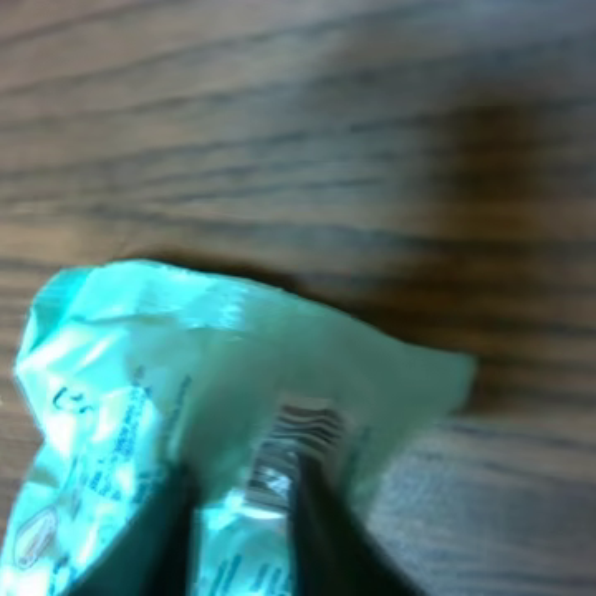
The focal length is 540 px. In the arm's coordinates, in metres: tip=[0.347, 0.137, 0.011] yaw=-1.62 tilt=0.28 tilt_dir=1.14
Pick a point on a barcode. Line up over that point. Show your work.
Barcode: pixel (305, 436)
Spot straight below the gripper: (238, 492)
Gap right in the image ~ 0.010 m
Gap up in the image ~ 0.012 m
Image right, in the arm's axes = (cos(yaw), sin(yaw)) = (cos(-1.62), sin(-1.62)) = (-0.049, -0.999)
Image up, in the arm's axes = (-sin(yaw), cos(yaw)) = (0.999, -0.049)
Move = gap right * image right + gap up * image up = 0.010 * (-0.049, -0.999) + 0.012 * (0.999, -0.049) = (0.011, -0.011) m
New position = tip + move = (0.347, 0.137) + (0.011, -0.011) = (0.358, 0.126) m
Length of the move = sqrt(0.011**2 + (-0.011)**2) = 0.016 m
Already lined up (within 0.02 m)? 0.016 < 0.02, so yes
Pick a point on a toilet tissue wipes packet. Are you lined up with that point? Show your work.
Toilet tissue wipes packet: pixel (187, 366)
Spot straight below the gripper: (238, 492)
Gap right in the image ~ -0.010 m
Gap up in the image ~ 0.023 m
Image right, in the arm's axes = (cos(yaw), sin(yaw)) = (cos(-1.62), sin(-1.62)) = (-0.049, -0.999)
Image up, in the arm's axes = (-sin(yaw), cos(yaw)) = (0.999, -0.049)
Move = gap right * image right + gap up * image up = -0.010 * (-0.049, -0.999) + 0.023 * (0.999, -0.049) = (0.023, 0.009) m
New position = tip + move = (0.347, 0.137) + (0.023, 0.009) = (0.370, 0.146) m
Length of the move = sqrt(0.023**2 + 0.009**2) = 0.025 m
Lined up (within 0.02 m)? 0.025 >= 0.02, so no
